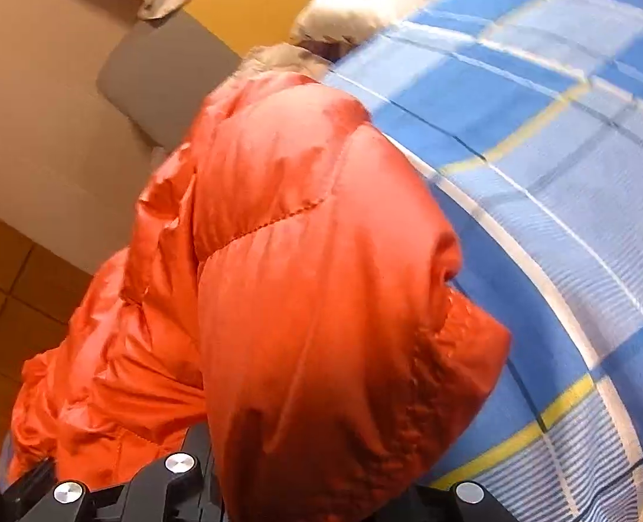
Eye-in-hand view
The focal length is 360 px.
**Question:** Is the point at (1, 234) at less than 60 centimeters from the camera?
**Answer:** No

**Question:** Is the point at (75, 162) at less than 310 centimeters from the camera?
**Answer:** Yes

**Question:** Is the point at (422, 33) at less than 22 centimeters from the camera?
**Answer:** No

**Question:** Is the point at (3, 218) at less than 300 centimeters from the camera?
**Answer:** Yes

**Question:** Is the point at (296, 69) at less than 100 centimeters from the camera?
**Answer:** Yes

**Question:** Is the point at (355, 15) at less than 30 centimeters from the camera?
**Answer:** No

